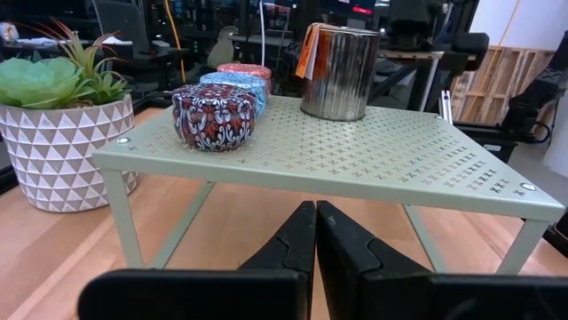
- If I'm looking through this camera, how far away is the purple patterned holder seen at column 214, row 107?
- Around 18.3 cm.
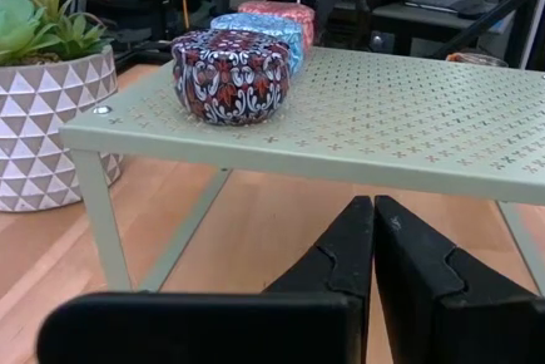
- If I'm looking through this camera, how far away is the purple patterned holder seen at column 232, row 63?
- Around 18.3 cm.
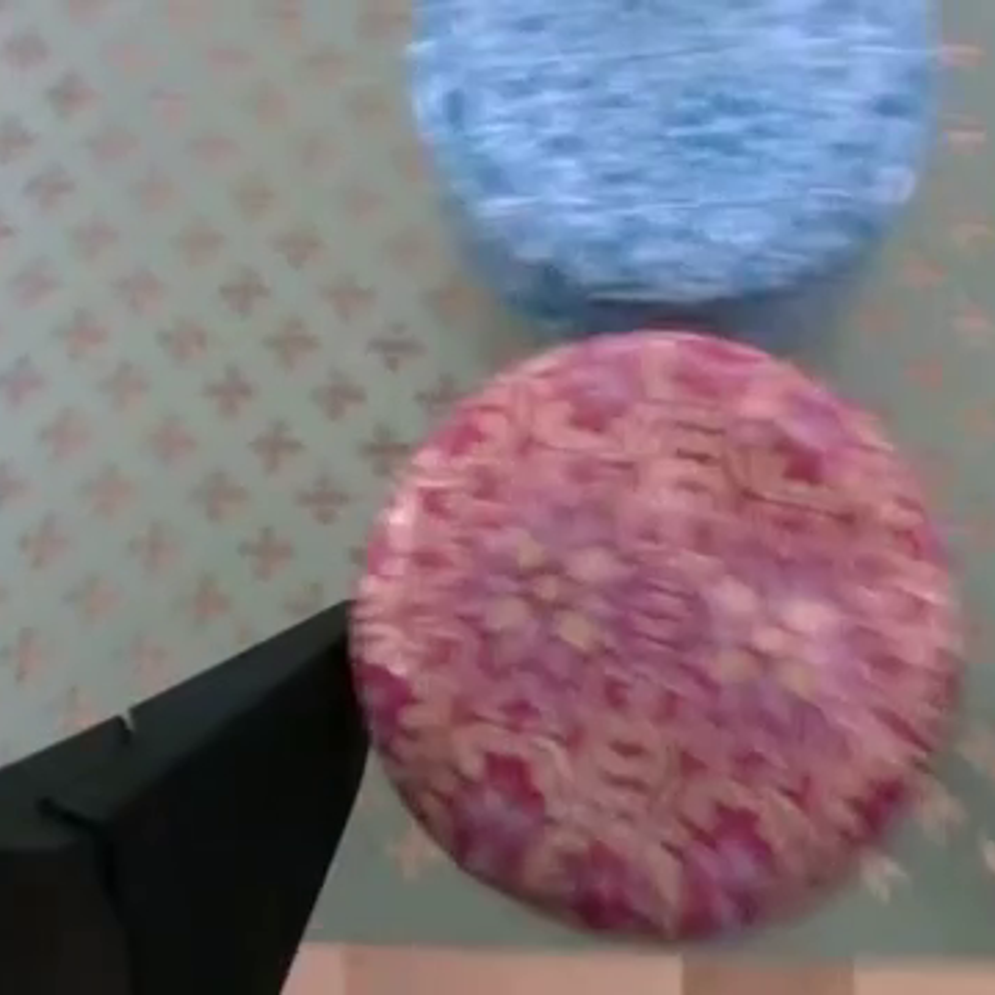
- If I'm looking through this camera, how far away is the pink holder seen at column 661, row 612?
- Around 9.0 cm.
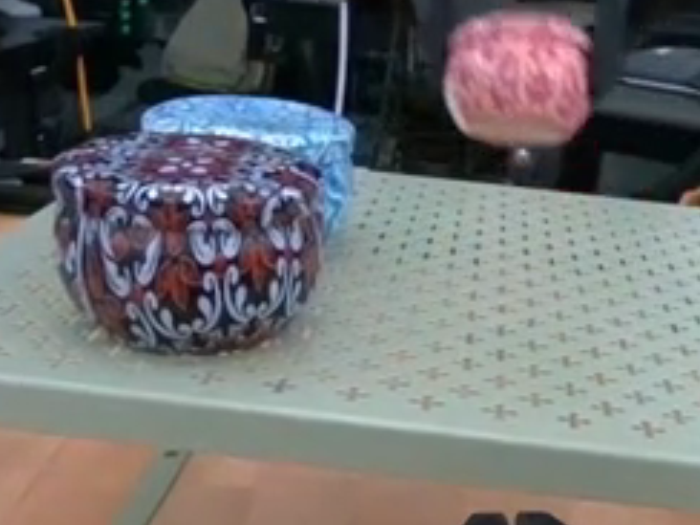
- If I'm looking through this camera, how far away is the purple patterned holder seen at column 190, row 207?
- Around 18.2 cm.
